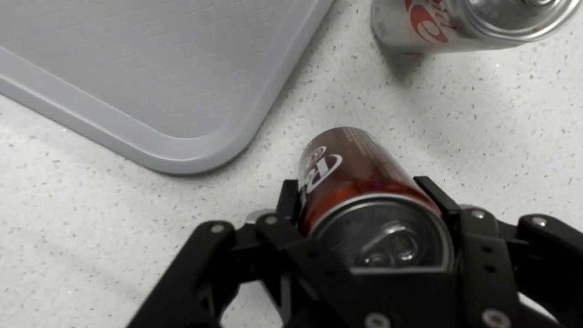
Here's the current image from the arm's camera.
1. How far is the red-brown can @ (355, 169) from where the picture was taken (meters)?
about 0.142 m
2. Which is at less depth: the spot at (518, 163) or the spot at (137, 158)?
the spot at (137, 158)
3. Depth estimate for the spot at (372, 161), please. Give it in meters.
about 0.148 m
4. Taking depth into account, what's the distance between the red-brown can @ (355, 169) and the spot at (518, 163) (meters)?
about 0.182 m
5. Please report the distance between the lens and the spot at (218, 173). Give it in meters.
about 0.238 m
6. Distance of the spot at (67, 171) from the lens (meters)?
about 0.230 m
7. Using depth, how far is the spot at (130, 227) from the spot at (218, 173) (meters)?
about 0.077 m
